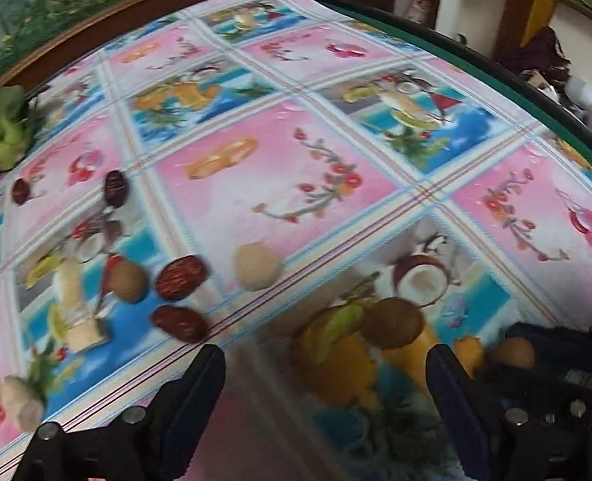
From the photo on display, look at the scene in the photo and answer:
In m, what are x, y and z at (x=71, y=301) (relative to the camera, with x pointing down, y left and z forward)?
(0.035, 0.143, 0.169)

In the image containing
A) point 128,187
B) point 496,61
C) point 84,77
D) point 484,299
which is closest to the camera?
point 484,299

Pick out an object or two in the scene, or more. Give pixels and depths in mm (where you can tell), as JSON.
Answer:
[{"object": "green vegetable", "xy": [0, 138]}, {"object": "pale round fruit", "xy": [256, 263], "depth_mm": 158}]

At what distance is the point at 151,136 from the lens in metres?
0.25

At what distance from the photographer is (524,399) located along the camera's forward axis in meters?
0.10

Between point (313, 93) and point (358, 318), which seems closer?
point (358, 318)

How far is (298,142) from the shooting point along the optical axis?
227 millimetres

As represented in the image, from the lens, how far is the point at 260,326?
15.4cm

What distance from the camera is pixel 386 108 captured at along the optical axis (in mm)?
247

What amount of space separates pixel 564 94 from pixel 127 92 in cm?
129.2

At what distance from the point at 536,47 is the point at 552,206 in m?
1.14

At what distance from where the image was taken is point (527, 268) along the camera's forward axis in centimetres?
15.8

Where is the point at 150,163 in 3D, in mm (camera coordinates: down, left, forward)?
(-59, 111, 228)

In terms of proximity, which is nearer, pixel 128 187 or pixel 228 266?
pixel 228 266

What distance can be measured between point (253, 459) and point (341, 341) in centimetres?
6.9

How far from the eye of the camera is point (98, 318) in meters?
0.15

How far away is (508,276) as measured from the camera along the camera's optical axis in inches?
6.15

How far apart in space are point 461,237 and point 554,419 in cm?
11.6
